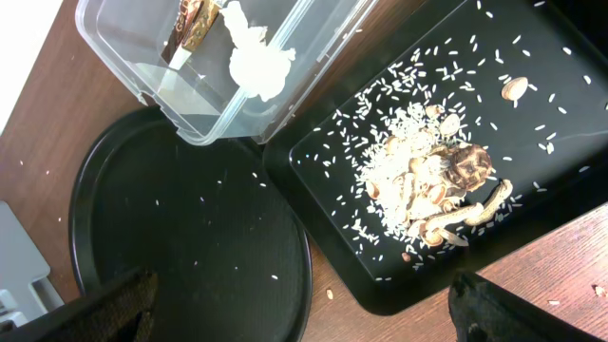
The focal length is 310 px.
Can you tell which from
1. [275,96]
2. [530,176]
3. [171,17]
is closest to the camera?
[530,176]

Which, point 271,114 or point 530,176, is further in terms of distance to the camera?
point 271,114

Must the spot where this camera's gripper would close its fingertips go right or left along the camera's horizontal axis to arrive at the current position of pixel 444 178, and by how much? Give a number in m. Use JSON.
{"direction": "right", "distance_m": 0.122}

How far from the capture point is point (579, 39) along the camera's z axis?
228 millimetres

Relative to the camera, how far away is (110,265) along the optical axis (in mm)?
431

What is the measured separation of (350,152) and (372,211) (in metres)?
0.060

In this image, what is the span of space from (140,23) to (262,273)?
0.295 m

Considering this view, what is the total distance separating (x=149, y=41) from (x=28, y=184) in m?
0.357

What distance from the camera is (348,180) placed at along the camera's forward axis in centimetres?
29.9

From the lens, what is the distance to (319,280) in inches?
12.65

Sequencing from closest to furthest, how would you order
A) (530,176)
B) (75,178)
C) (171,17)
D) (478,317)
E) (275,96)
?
(478,317) < (530,176) < (275,96) < (171,17) < (75,178)

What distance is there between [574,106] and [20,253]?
0.712m

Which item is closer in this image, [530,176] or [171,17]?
[530,176]

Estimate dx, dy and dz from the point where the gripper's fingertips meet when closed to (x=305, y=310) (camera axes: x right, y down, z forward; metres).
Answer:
(0.004, 0.109, 0.221)

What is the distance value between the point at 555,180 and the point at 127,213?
46.7 centimetres

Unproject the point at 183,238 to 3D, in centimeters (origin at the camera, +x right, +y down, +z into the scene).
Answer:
(-14.4, 8.5, 37.8)

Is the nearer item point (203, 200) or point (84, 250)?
point (203, 200)

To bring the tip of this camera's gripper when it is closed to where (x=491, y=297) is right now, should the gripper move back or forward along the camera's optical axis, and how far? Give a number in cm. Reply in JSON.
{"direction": "back", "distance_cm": 2.1}

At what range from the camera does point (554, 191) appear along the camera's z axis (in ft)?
0.788

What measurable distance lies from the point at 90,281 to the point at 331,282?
35.4 centimetres

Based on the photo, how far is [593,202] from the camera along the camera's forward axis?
0.711ft

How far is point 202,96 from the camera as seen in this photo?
1.072 ft

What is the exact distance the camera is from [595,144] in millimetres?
229

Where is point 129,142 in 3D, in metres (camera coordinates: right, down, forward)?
(-0.223, -0.035, 0.398)

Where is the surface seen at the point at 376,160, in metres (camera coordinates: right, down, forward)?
(0.070, -0.009, 0.287)

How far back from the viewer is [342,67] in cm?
29.5

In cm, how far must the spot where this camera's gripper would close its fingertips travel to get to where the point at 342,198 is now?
21.2
